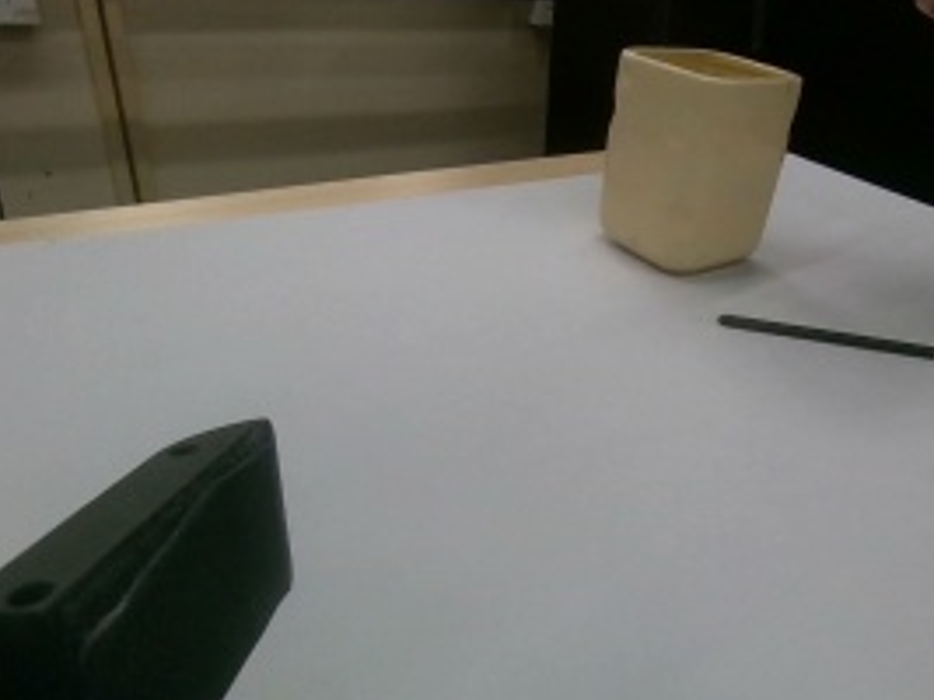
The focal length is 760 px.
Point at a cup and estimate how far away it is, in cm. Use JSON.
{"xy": [708, 103], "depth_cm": 38.3}
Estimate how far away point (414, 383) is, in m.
0.315
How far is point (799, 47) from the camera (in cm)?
110.8
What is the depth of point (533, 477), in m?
0.272
